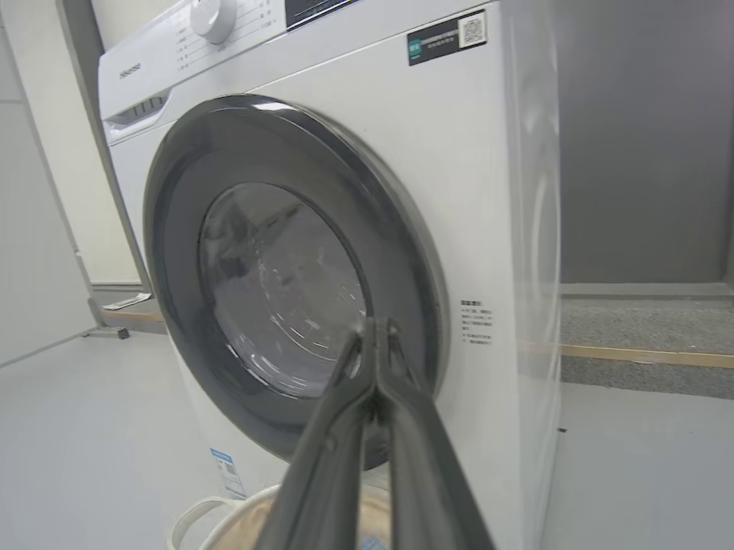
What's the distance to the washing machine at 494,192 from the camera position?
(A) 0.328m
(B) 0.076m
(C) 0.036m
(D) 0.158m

A

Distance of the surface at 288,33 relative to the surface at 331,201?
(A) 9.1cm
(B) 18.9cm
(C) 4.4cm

B

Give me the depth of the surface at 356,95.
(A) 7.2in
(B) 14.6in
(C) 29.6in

B

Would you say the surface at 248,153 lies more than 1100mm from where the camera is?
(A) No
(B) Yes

A

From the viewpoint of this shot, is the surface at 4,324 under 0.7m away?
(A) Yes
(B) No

B

